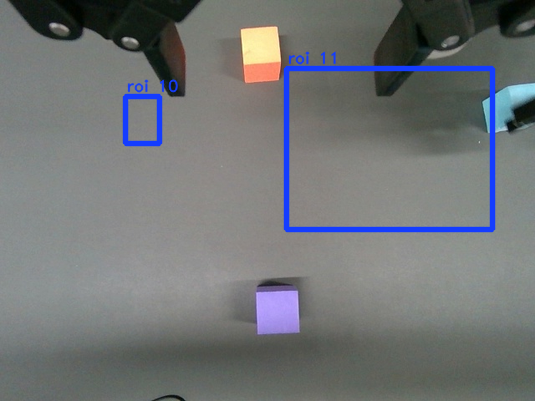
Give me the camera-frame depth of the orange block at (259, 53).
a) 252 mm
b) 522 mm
b

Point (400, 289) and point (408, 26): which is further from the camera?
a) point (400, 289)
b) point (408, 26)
a

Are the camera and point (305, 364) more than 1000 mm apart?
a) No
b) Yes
a

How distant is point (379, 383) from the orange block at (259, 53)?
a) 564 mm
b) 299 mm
a

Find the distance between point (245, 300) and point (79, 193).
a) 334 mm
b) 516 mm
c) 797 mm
a

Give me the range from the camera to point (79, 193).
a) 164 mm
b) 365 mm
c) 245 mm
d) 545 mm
d

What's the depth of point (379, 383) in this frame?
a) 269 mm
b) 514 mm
b

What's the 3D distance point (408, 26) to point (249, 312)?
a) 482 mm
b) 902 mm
a

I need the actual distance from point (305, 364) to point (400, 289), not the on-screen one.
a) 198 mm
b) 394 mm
a

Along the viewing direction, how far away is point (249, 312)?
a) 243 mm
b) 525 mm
b

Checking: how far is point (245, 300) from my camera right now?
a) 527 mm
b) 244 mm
a

